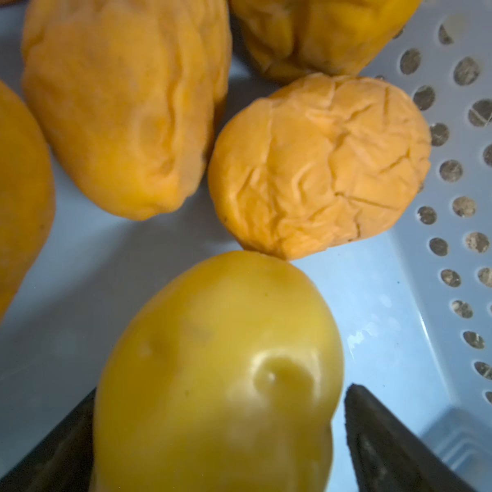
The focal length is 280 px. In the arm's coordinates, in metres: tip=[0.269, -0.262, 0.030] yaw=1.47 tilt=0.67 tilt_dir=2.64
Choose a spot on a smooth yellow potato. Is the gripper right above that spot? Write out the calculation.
Smooth yellow potato: at (214, 340)
Spot straight below the gripper: (229, 400)
Error right in the picture: about -0.014 m
Error up in the picture: about 0.025 m
Picture right, in the arm's axes = (cos(yaw), sin(yaw)) = (cos(1.47), sin(1.47)) = (0.101, 0.995)
Picture up, in the arm's axes = (-sin(yaw), cos(yaw)) = (-0.995, 0.101)
Move = error right * picture right + error up * picture up = -0.014 * (0.101, 0.995) + 0.025 * (-0.995, 0.101) = (-0.026, -0.011) m
Goal = tip + move = (0.269, -0.262) + (-0.026, -0.011) = (0.243, -0.273) m
Length of the move = sqrt((-0.026)^2 + (-0.011)^2) = 0.028 m
Lined up (within 0.02 m)? 0.028 >= 0.02, so no
